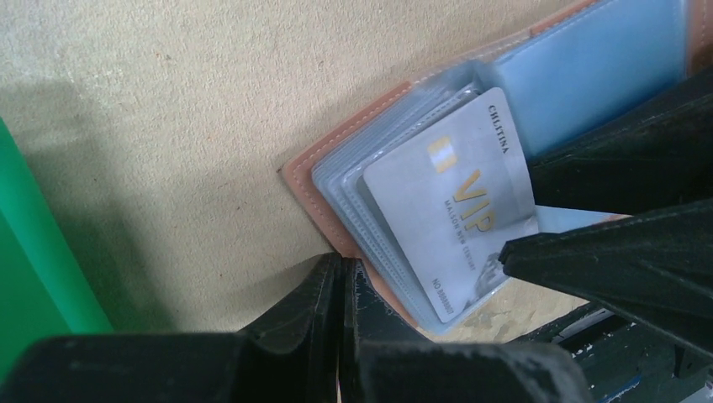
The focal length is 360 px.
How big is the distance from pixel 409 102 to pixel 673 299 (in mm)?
101

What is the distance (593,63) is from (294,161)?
11.0cm

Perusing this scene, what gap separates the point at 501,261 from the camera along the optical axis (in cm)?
12.3

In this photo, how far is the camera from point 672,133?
0.361 feet

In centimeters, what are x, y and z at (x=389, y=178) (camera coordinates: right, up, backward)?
(0.9, 0.8, -11.6)

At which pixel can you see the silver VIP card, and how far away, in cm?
(450,223), 13.1 cm

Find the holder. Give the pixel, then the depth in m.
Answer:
[307, 185], 0.132 m

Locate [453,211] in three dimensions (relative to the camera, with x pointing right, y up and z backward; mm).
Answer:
(33, -3, -129)

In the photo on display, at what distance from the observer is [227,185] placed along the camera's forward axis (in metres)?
0.13

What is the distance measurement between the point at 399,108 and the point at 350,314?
75 millimetres

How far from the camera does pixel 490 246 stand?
0.14m

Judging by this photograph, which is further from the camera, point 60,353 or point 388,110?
point 388,110

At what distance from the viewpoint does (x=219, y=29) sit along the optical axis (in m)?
0.11

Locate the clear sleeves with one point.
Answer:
[353,180]

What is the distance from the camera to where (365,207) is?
0.12 m

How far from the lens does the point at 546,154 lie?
131mm

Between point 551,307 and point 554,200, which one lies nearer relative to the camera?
point 554,200

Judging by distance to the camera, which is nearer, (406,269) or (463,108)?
(463,108)

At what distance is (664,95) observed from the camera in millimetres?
112

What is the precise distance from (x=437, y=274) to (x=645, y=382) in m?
0.27
